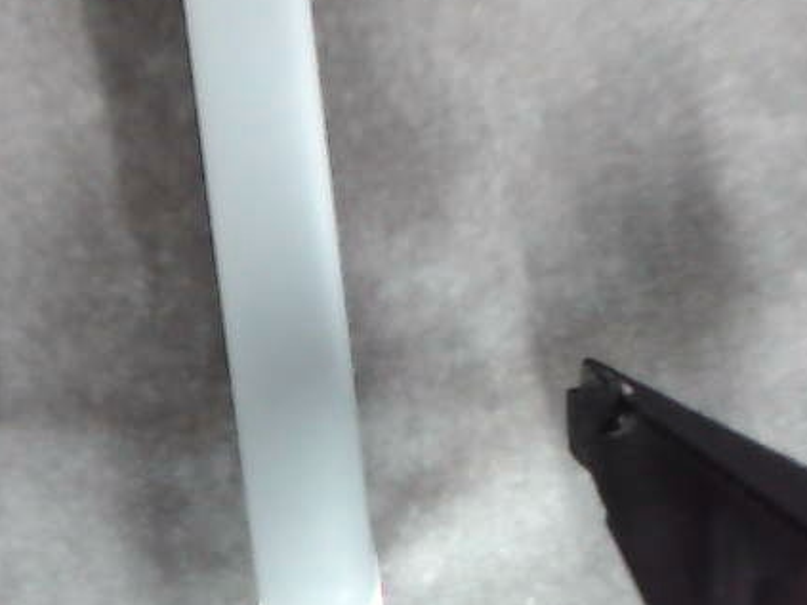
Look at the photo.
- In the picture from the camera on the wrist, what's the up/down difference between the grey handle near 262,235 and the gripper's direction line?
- In the wrist camera image, the vertical offset of the grey handle near 262,235 from the gripper's pointing line is 1.0 inches up.
